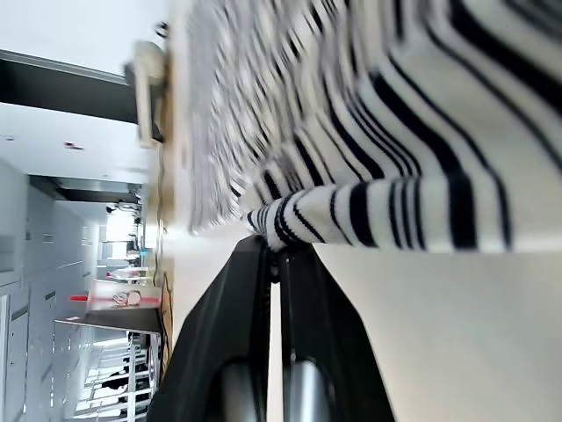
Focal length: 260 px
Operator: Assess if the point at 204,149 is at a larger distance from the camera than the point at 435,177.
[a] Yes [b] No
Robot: [a]
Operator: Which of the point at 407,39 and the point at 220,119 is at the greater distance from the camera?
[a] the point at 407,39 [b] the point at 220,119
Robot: [b]
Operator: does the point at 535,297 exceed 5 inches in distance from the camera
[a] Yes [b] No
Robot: [b]
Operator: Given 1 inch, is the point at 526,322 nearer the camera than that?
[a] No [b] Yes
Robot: [a]
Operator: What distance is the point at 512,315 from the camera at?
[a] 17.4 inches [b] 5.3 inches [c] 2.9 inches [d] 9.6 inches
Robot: [c]
